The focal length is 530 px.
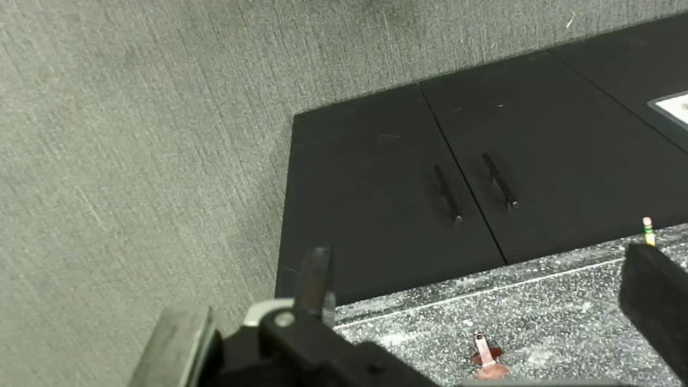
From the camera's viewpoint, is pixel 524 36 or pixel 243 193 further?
pixel 243 193

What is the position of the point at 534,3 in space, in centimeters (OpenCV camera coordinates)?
(43.3, -43.1, 119.1)

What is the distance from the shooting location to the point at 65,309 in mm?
1621

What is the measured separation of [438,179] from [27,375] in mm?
1569

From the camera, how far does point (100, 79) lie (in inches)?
50.60

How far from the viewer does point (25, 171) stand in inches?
55.17

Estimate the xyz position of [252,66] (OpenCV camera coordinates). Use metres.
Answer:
(-0.209, -0.293, 1.263)

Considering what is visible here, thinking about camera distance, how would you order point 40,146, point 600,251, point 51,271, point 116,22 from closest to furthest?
point 600,251
point 116,22
point 40,146
point 51,271

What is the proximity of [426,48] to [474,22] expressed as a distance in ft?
0.403

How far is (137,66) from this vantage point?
1.269m

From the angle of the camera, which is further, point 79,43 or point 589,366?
point 79,43

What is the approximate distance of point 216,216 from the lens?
4.811ft

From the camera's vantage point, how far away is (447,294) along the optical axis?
2.057 ft

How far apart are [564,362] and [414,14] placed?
83.4cm

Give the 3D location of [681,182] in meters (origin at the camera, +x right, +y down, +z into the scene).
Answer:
(0.456, -0.015, 0.686)

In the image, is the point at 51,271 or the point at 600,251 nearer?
the point at 600,251

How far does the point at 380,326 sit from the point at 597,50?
88.8 centimetres

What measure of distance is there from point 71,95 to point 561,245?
1.156 metres

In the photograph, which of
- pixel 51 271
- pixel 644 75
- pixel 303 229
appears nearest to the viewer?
pixel 303 229

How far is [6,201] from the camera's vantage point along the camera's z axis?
144.1 cm

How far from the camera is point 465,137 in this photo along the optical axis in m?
0.982

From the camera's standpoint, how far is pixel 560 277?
0.609 metres

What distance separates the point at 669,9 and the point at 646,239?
2.828ft
